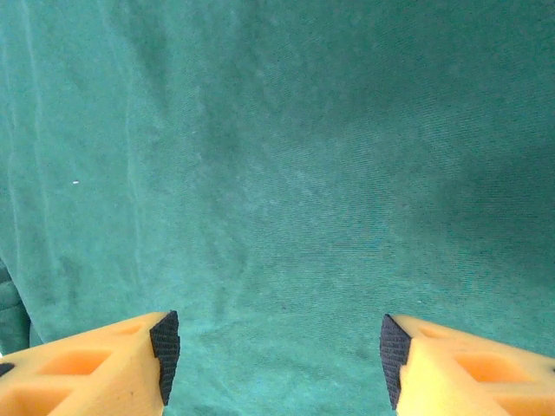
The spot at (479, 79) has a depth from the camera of 97 mm.
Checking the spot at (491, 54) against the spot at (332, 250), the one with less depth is the spot at (491, 54).
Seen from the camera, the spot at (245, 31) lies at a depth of 132 mm.
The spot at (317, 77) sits 122 mm from the camera.
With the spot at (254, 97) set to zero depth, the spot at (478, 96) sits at -41 mm.
